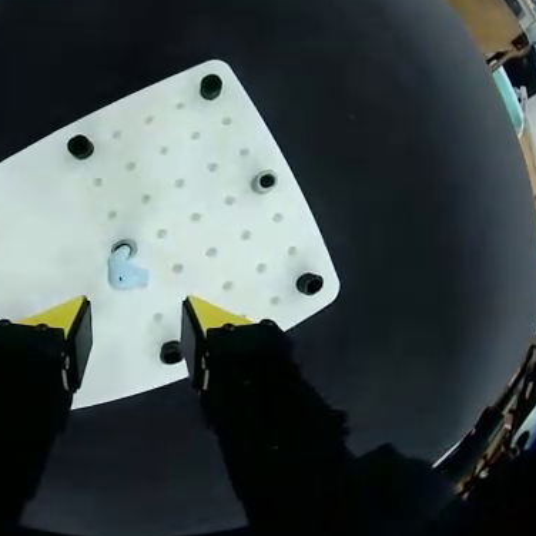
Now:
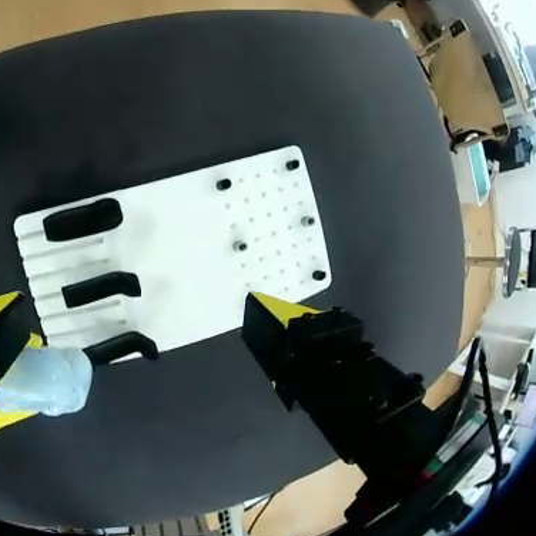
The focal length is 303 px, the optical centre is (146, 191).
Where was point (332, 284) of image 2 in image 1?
[341, 294]
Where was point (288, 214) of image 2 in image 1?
[222, 176]
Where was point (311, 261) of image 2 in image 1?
[289, 259]
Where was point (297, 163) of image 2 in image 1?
[218, 81]
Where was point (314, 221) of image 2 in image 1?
[277, 180]
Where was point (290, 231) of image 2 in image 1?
[230, 207]
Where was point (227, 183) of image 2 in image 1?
[84, 142]
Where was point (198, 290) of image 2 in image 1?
hidden
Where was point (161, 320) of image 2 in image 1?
hidden
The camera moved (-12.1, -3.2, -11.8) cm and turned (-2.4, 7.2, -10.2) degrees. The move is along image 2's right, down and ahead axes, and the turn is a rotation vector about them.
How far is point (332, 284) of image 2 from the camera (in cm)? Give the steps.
In image 1: (341, 294)
Lens distortion: too large to triangulate
Depth by eye ~ 27.8 cm
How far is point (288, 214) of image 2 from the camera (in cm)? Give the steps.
In image 1: (222, 176)
Lens distortion: too large to triangulate
Depth by eye ~ 27.8 cm
